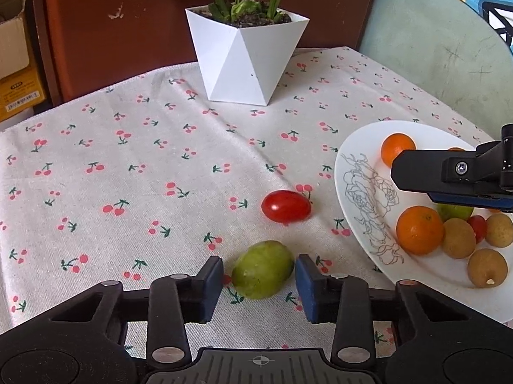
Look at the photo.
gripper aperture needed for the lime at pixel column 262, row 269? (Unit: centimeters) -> 2.5 centimeters
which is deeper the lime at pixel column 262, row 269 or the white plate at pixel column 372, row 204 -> the white plate
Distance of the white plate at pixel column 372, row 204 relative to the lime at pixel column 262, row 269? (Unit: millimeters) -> 100 millimeters
